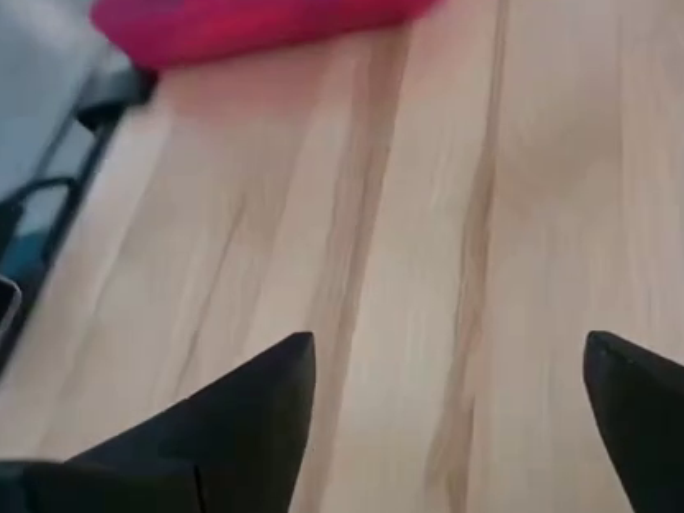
- the point at (328, 449) distance from viewpoint (centimeters): 18.0
- front-most of the point at (502, 347), the point at (645, 484): point at (645, 484)
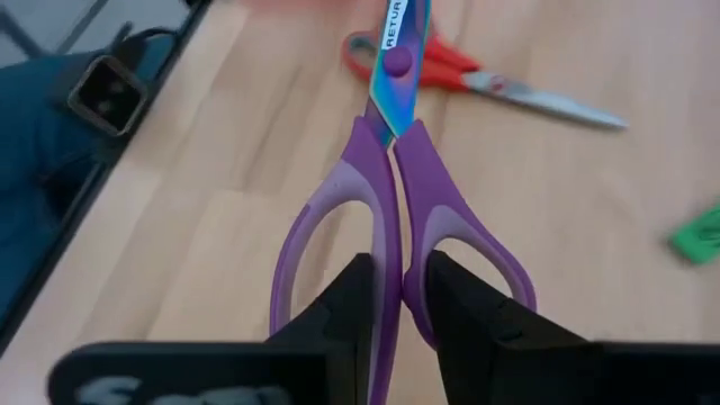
- the point at (285, 59) distance from viewpoint (centimeters): 28.9
- front-most of the point at (397, 233), the point at (352, 212): point at (397, 233)
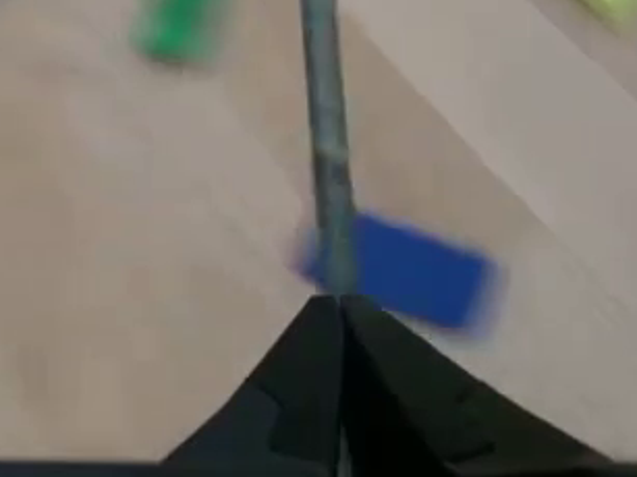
- the point at (386, 424) distance from viewpoint (centimeters): 7.6
